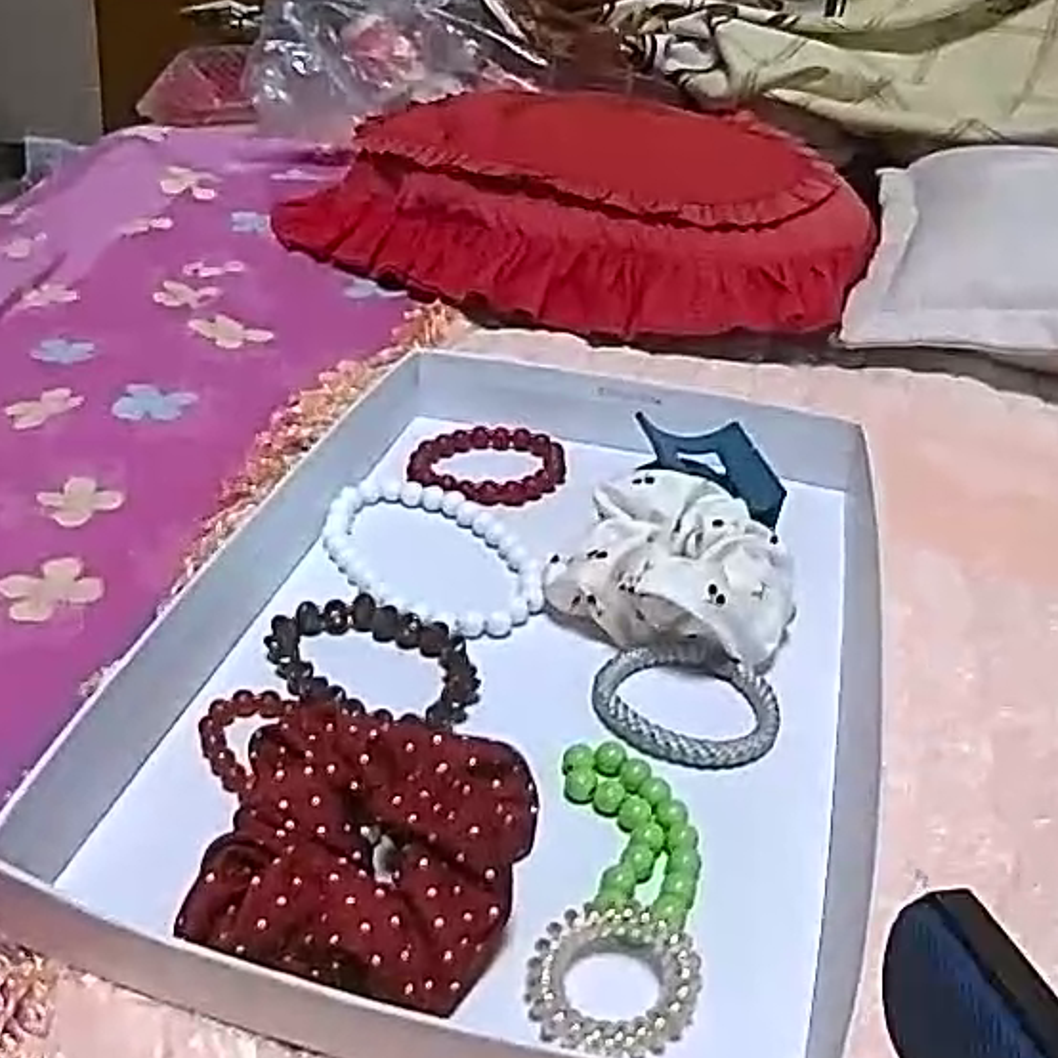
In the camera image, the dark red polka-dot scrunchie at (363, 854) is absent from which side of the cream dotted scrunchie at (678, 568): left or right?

Right.

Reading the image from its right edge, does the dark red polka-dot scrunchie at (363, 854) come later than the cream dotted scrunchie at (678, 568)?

Yes.

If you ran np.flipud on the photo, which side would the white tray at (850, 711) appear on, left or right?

Right.

